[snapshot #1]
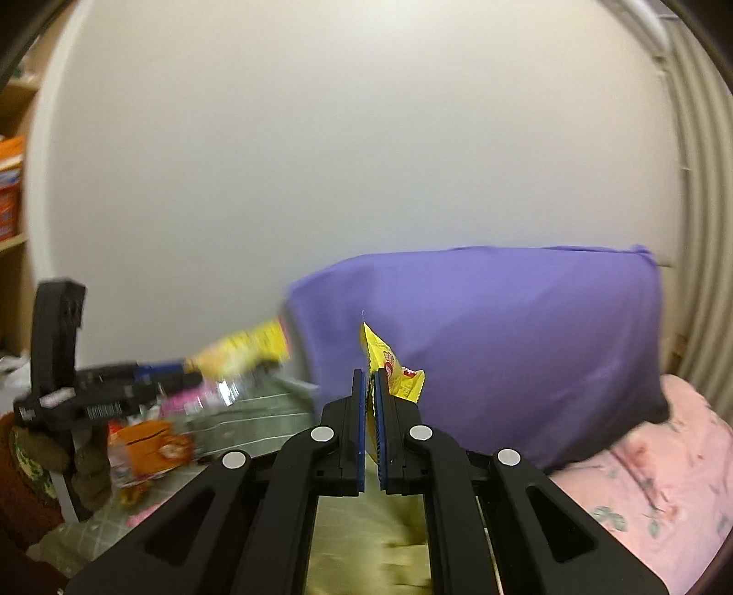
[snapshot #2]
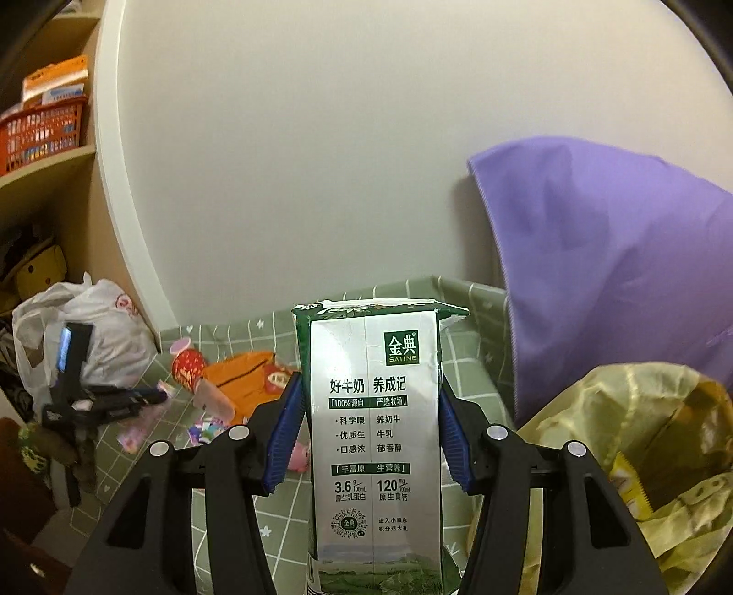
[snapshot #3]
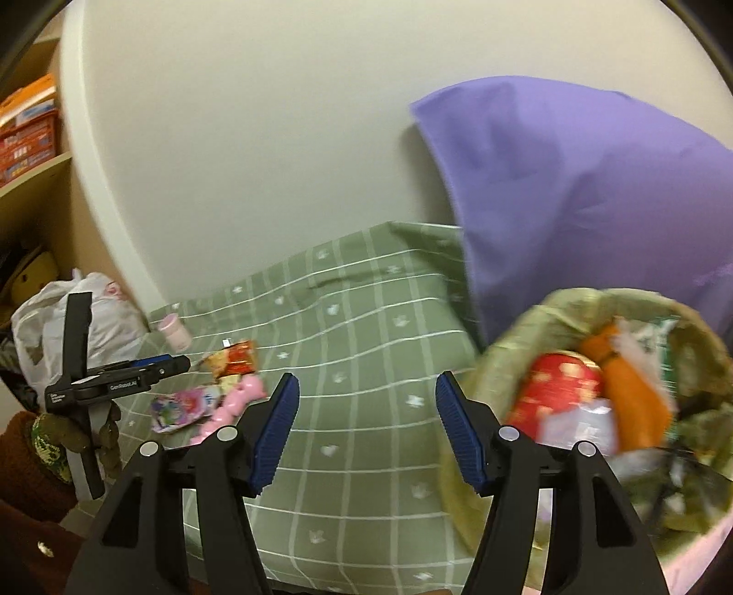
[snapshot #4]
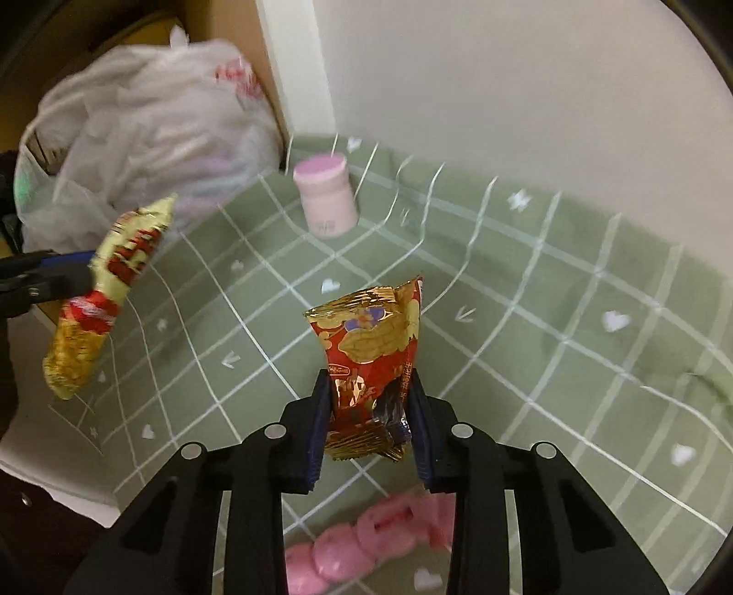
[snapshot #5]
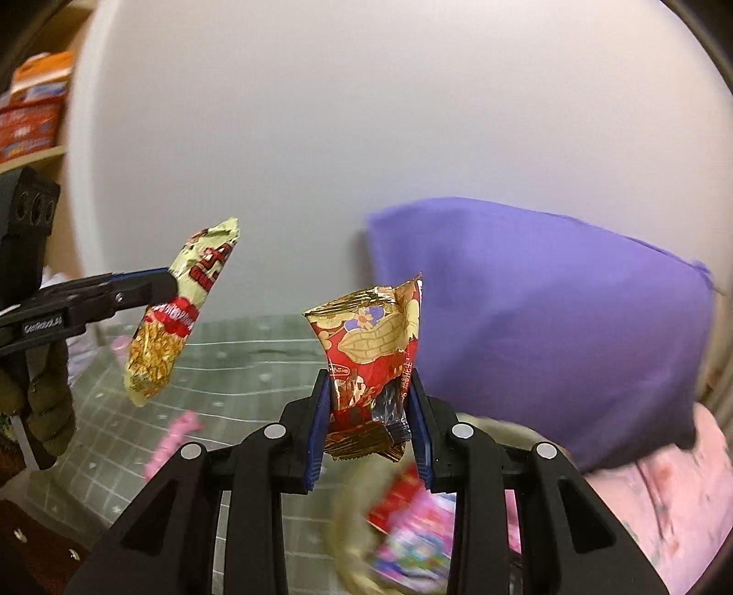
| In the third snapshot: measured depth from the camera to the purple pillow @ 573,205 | 22.6 cm |
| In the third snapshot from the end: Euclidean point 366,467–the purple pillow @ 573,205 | 34.3 cm |
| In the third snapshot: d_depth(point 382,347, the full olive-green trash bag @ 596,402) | 20.9 cm |
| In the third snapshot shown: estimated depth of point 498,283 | 27.8 cm |
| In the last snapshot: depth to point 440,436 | 7.9 cm |
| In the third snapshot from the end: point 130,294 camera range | 44.5 cm |
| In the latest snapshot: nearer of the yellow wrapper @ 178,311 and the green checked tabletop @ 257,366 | the yellow wrapper |
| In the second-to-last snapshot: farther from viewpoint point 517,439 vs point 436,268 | point 436,268 |
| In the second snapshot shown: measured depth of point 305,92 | 28.3 cm |
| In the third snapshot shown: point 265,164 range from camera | 35.7 cm |
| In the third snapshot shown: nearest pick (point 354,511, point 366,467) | point 354,511 |
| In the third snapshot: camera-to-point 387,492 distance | 22.1 cm |
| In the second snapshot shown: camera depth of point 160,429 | 34.6 cm |
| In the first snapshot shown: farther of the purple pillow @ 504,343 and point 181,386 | the purple pillow @ 504,343 |
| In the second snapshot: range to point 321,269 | 41.7 cm |
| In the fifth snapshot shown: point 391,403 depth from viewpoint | 10.5 cm |
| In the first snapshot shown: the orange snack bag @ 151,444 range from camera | 35.8 cm |
